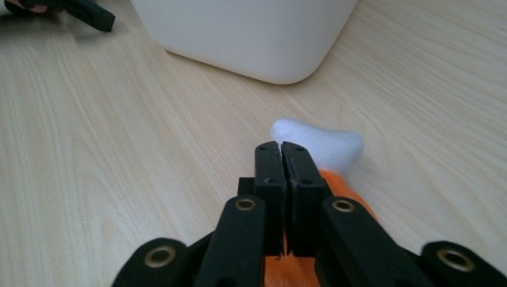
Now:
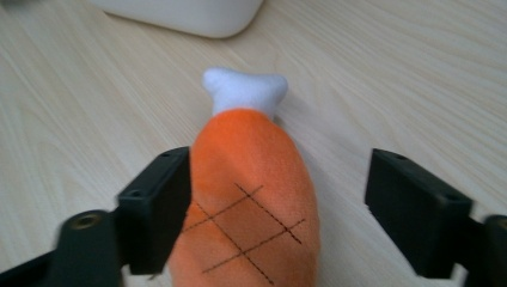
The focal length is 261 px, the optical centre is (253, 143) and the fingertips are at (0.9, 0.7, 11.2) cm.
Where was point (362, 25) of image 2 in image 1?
[437, 83]
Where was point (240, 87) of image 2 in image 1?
[317, 144]
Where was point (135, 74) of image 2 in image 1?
[190, 114]
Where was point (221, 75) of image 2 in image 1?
[294, 128]
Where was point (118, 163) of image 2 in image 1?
[163, 208]
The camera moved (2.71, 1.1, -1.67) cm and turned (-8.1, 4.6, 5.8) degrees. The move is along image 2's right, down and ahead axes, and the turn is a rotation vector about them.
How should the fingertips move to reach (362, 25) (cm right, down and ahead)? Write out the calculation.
Same point in image 1: (437, 83)
Lens distortion: small
Corrected for the turn = (437, 83) rotated by (8.1, -4.6, -5.8) degrees = (406, 29)
Disparity in x = 406 - 362 = 44 px
Pixels from centre = 406 - 253 = 153 px
Depth = (focal length · move right - pixels from centre · move ahead) / disparity = (261 · 2.71 - 153 · (-1.67)) / 44 = (707.31 - (-255.51)) / 44 = 962.82 / 44 = 21.9 cm
Right of the camera ≈ 9.3 cm
Down from the camera ≈ -10.0 cm
From the fingertips = (right, down, depth) - fingertips = (9.3, -10.0, 21.9) - (0.9, 0.7, 11.2) = (8.4, -10.7, 10.7) cm
Would closing now pinch that exact spot? no
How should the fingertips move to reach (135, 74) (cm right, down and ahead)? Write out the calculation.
Same point in image 1: (190, 114)
Lens distortion: small
Corrected for the turn = (190, 114) rotated by (8.1, -4.6, -5.8) degrees = (161, 83)
Disparity in x = 161 - 135 = 26 px
Pixels from centre = 161 - 253 = -92 px
Depth = (focal length · move right - pixels from centre · move ahead) / disparity = (261 · 2.71 - (-92) · (-1.67)) / 26 = (707.31 - 153.64) / 26 = 553.67 / 26 = 21.3 cm
Right of the camera = (x - centre x) · depth / focal length = (135 - 253) · 21.3 / 261 = -9.6 cm
Down from the camera = (y - centre y) · depth / focal length = (74 - 143) · 21.3 / 261 = -5.6 cm
From the fingertips = (right, down, depth) - fingertips = (-9.6, -5.6, 21.3) - (0.9, 0.7, 11.2) = (-10.5, -6.3, 10.1) cm
Would closing now pinch that exact spot? no
